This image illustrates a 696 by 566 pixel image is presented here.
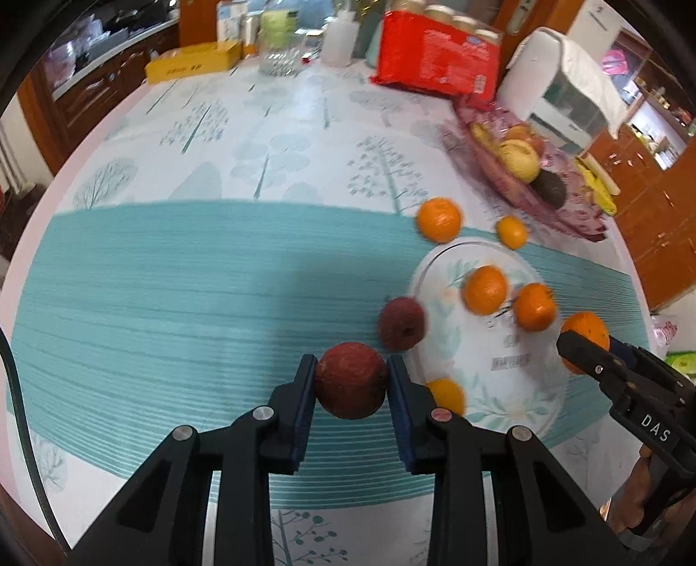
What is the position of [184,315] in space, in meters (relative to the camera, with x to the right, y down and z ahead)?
(-0.113, 0.021, 0.161)

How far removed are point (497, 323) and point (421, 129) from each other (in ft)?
0.93

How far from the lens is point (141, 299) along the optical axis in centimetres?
15.8

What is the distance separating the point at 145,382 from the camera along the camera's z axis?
135mm

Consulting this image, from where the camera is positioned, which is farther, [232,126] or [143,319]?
[232,126]

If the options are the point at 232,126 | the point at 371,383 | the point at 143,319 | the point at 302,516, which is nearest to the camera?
the point at 371,383

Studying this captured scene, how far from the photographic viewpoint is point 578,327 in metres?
0.13

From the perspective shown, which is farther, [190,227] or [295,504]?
[190,227]

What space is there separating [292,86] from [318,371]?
0.42 metres

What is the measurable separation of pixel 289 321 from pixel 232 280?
2.03 inches

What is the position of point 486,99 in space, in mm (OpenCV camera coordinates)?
(295, -397, 425)

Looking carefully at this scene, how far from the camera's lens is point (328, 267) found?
7.89 inches

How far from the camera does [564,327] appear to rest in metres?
0.15

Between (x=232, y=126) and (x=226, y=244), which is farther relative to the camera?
(x=232, y=126)

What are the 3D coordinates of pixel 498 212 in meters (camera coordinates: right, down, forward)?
(0.179, -0.085, 0.281)

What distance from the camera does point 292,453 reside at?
0.06m

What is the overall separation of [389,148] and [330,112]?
10.0cm

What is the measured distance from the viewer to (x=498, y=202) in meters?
0.29

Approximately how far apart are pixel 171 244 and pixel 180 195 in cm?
5.6

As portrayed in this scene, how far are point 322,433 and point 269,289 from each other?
10.2 centimetres

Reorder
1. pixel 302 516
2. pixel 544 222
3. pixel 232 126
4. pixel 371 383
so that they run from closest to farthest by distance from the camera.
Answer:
pixel 371 383 < pixel 302 516 < pixel 544 222 < pixel 232 126

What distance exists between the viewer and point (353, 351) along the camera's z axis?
0.10 meters

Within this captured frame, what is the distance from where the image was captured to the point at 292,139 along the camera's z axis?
26.4 centimetres
